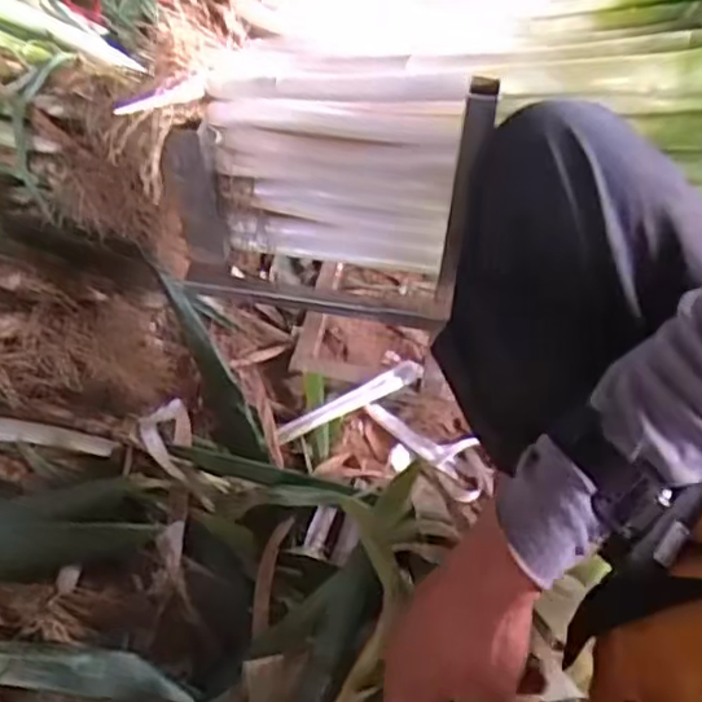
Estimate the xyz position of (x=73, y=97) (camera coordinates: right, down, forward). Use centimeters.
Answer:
(-32.9, -30.0, 89.3)

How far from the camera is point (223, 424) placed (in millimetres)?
919

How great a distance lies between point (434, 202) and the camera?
71.1 centimetres

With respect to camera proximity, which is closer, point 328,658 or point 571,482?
point 571,482

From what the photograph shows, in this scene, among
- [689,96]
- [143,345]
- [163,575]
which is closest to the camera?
[689,96]

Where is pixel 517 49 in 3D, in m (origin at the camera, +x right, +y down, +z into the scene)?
(0.141, -0.256, 0.646)

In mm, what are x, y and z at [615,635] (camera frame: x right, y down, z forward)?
(158, 170, 463)

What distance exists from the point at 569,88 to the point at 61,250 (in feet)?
2.177

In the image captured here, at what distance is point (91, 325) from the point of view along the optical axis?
2.745 ft

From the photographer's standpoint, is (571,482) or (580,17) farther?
(580,17)

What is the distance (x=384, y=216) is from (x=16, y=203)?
498 mm

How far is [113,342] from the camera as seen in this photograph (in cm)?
84.7

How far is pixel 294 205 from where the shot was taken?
0.748 meters

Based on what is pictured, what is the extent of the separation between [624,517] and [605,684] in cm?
12.5

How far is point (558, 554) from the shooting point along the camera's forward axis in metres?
0.398

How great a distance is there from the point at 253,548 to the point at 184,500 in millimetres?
110

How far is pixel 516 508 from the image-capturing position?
1.330 feet

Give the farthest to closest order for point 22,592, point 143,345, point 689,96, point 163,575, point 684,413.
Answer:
point 143,345
point 163,575
point 22,592
point 689,96
point 684,413

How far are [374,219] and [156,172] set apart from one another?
0.695 feet

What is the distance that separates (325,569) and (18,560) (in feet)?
0.923

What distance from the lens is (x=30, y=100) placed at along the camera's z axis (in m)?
0.902

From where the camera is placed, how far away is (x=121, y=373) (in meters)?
0.839

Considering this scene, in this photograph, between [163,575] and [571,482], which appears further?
[163,575]
